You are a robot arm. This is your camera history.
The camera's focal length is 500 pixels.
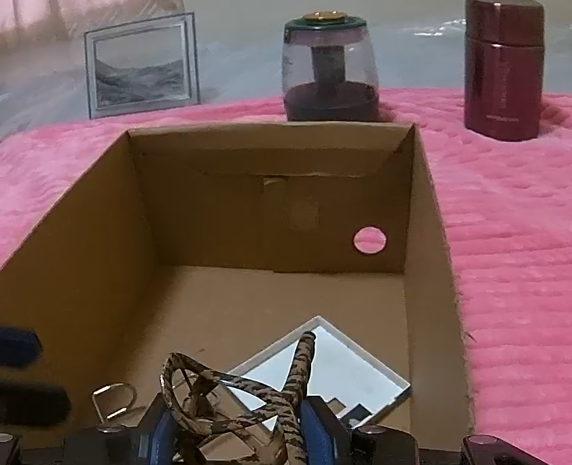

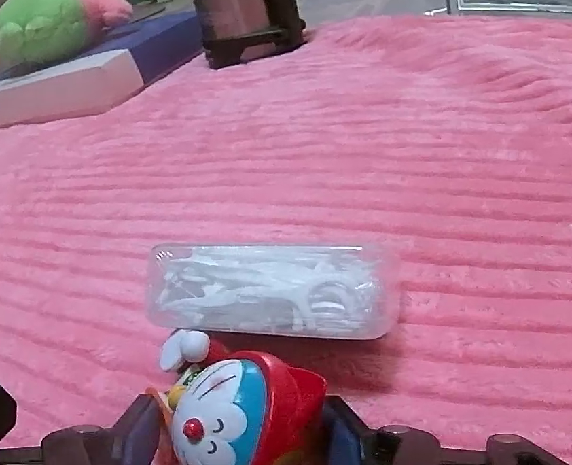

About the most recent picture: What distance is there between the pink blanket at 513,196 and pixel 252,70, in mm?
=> ~355 mm.
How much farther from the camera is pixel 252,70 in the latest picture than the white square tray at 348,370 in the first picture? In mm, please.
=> 195 mm.
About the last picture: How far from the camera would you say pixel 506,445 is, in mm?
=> ~83 mm.
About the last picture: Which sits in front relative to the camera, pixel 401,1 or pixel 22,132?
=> Pixel 22,132.
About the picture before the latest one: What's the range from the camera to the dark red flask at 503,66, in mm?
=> ~597 mm.
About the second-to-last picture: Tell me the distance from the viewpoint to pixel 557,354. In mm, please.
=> ~321 mm.
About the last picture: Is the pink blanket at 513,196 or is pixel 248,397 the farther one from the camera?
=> The pink blanket at 513,196.
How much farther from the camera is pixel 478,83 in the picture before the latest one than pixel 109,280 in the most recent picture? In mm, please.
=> 380 mm.
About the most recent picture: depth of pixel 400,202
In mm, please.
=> ~253 mm.
